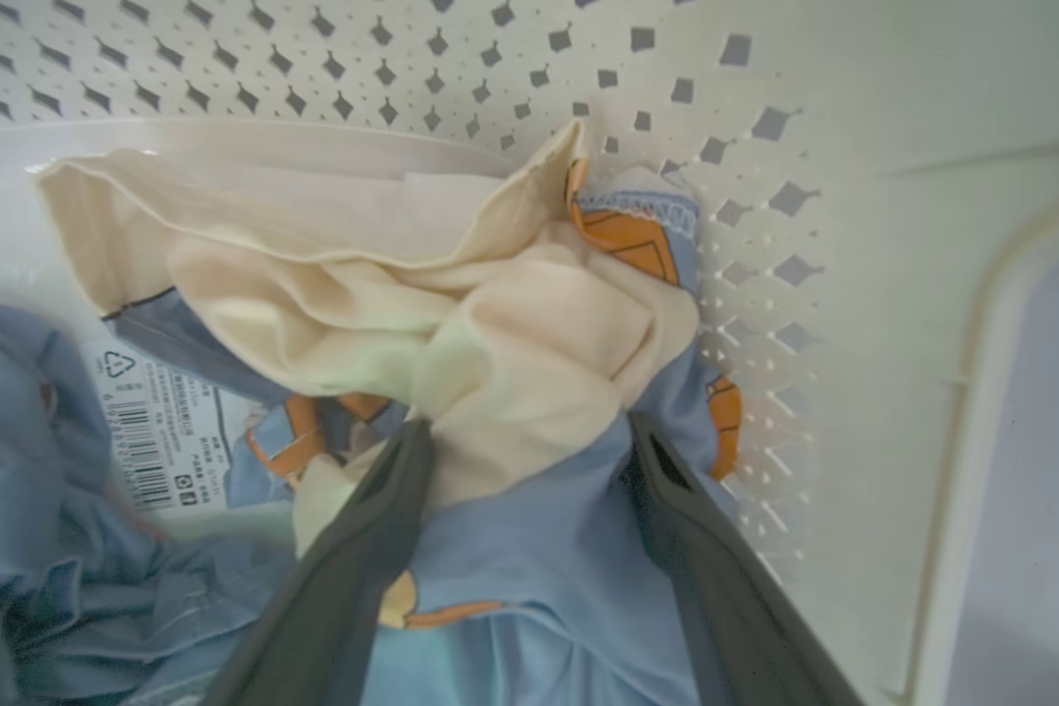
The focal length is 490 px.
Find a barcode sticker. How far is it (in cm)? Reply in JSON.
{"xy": [161, 434], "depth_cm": 14.1}
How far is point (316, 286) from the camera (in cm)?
11.0
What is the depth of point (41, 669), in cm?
10.3
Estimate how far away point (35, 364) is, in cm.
12.6
